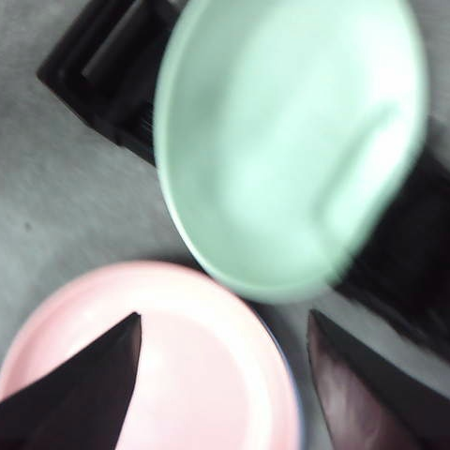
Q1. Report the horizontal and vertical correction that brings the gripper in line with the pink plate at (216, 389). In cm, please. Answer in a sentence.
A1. The end effector points straight at the pink plate at (216, 389) after shifting 0.5 cm left and 14.9 cm down.

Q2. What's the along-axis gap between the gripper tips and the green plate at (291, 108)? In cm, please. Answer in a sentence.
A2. For the fingertips to be even with the green plate at (291, 108), the arm must advance 17.3 cm.

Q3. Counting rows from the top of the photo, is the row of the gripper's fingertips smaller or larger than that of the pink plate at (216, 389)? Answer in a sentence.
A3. The row number is smaller for the gripper's fingertips.

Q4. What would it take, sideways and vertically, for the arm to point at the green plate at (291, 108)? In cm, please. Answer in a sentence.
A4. Along its own axes, the gripper should go toward the green plate at (291, 108) by 4.3 cm right and 4.3 cm up.

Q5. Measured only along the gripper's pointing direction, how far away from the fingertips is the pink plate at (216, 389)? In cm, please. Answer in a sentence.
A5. The forward offset of the pink plate at (216, 389) from the gripper's fingertips along the gripper's axis is 13.6 cm.

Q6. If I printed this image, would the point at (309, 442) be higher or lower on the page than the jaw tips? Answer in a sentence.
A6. In the image, the point at (309, 442) appears lower than the jaw tips.

